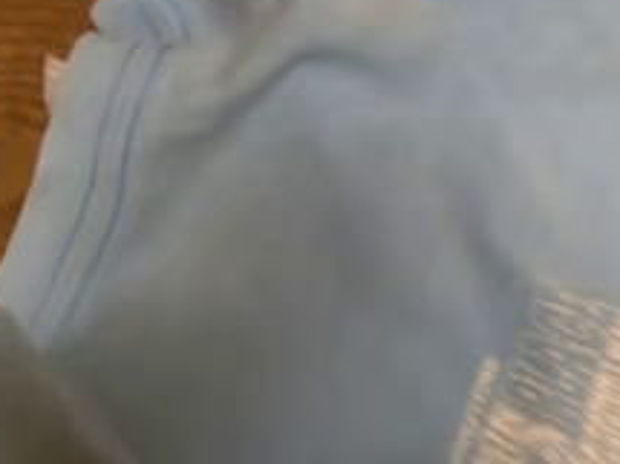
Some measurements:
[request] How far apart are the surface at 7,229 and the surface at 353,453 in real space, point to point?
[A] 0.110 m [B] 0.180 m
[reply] [A]
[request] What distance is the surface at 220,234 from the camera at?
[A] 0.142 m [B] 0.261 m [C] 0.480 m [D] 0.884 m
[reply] [B]
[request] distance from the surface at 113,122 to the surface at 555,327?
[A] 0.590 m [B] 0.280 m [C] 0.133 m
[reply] [C]
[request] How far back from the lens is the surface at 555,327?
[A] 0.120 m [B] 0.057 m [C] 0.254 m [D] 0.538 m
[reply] [C]
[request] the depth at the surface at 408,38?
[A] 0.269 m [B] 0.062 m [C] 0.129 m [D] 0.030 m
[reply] [A]
